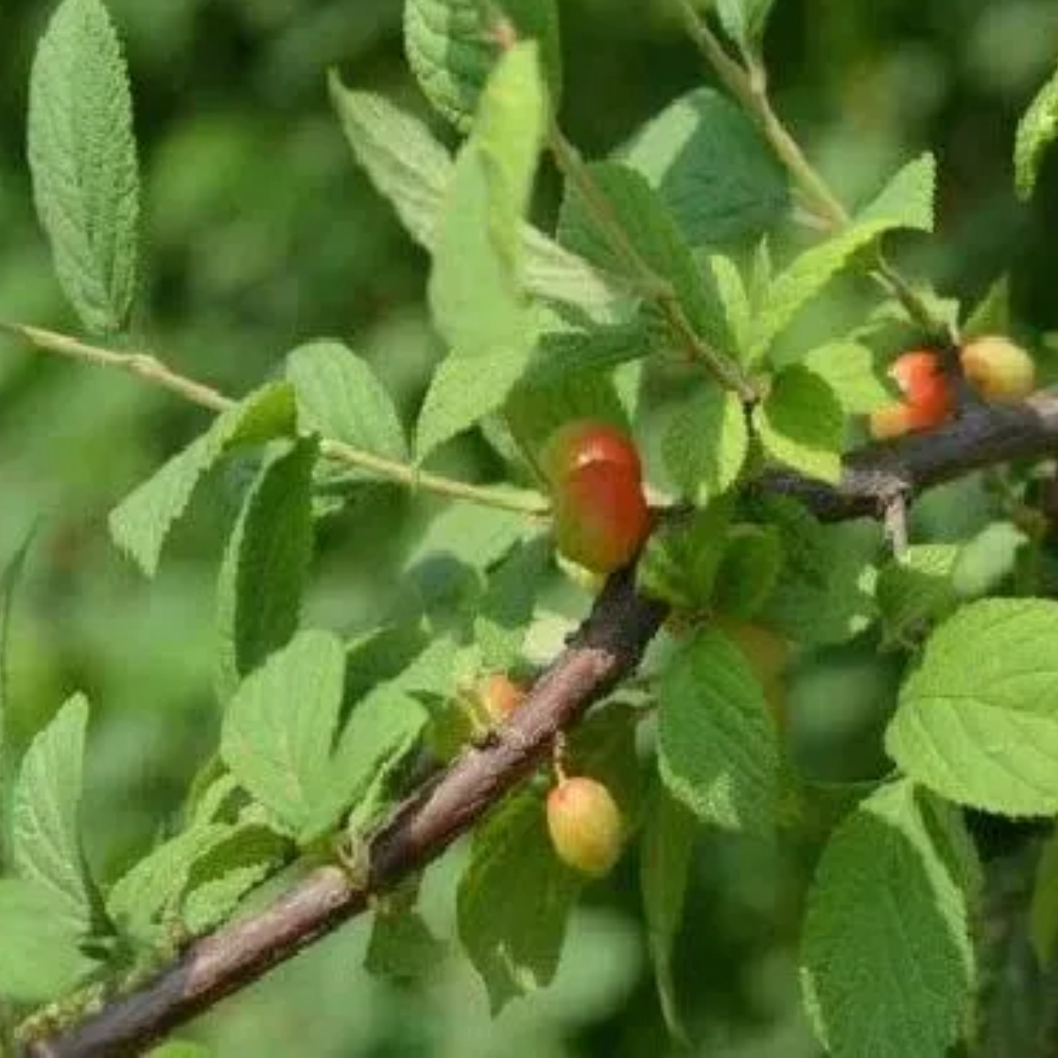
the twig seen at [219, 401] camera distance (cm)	51.1
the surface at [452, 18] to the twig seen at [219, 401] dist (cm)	7.3
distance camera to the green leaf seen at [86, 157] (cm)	51.3
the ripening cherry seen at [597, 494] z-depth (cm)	49.2
